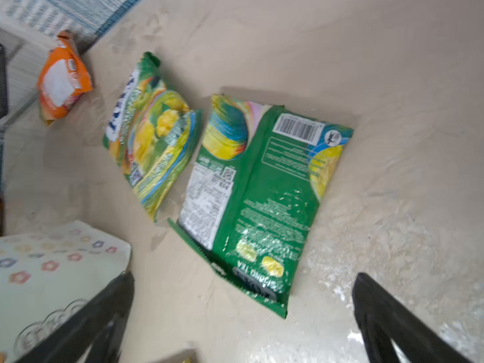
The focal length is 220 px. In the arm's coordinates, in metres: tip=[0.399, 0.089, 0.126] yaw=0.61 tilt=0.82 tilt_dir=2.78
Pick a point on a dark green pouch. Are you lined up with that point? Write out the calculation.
Dark green pouch: at (258, 186)
Spot straight below the gripper: (300, 251)
Gap right in the picture ≈ -0.031 m
Gap up in the picture ≈ 0.047 m
Picture right, in the arm's axes = (cos(yaw), sin(yaw)) = (cos(0.61), sin(0.61)) = (0.820, 0.573)
Picture up, in the arm's axes = (-sin(yaw), cos(yaw)) = (-0.573, 0.820)
Move = gap right · picture right + gap up · picture up = -0.031 · (0.820, 0.573) + 0.047 · (-0.573, 0.820) = (-0.052, 0.021) m
Goal = tip + move = (0.399, 0.089) + (-0.052, 0.021) = (0.347, 0.110) m
Length of the move = √((-0.052)² + 0.021²) = 0.056 m
Lined up (within 0.02 m)? 0.056 ≥ 0.02, so no
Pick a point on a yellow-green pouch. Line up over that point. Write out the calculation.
Yellow-green pouch: at (152, 133)
Spot straight below the gripper: (300, 251)
Gap right in the picture ≈ -0.145 m
Gap up in the picture ≈ 0.103 m
Picture right, in the arm's axes = (cos(yaw), sin(yaw)) = (cos(0.61), sin(0.61)) = (0.820, 0.573)
Picture up, in the arm's axes = (-sin(yaw), cos(yaw)) = (-0.573, 0.820)
Move = gap right · picture right + gap up · picture up = -0.145 · (0.820, 0.573) + 0.103 · (-0.573, 0.820) = (-0.178, 0.001) m
Goal = tip + move = (0.399, 0.089) + (-0.178, 0.001) = (0.221, 0.090) m
Length of the move = √((-0.178)² + 0.001²) = 0.178 m
Lined up before the move (within 0.02 m)? 0.178 ≥ 0.02, so no
